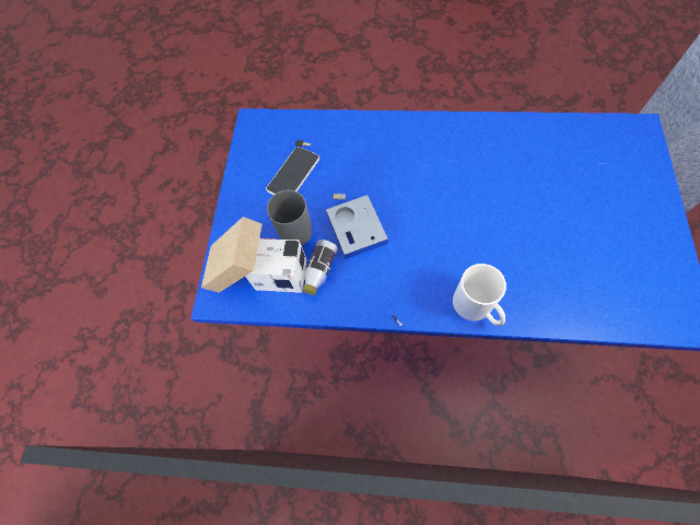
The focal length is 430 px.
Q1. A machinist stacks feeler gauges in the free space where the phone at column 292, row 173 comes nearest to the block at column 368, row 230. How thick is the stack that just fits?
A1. about 4.0 inches

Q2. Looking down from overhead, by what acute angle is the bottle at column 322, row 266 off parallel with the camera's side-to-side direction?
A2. about 71 deg

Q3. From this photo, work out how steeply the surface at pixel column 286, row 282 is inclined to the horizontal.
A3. about 90 deg

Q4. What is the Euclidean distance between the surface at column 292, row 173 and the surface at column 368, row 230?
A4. about 10.3 inches

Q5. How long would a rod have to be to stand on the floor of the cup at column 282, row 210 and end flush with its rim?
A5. about 4.6 inches

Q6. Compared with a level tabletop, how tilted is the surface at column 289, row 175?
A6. about 0 deg

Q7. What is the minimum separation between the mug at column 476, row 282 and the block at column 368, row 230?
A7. about 7.4 inches

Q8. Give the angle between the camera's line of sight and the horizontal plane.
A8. about 66 deg

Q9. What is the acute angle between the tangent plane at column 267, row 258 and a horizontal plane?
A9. about 0 deg

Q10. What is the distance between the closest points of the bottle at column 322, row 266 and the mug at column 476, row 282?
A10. about 10.9 inches

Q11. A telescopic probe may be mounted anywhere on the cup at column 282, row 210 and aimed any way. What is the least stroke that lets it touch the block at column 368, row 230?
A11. about 1.8 inches

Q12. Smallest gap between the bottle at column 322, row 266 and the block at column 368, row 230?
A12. about 0.3 inches

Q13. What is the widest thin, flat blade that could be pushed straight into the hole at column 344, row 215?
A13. about 1.8 inches

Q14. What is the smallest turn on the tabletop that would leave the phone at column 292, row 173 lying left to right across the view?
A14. about 61 deg

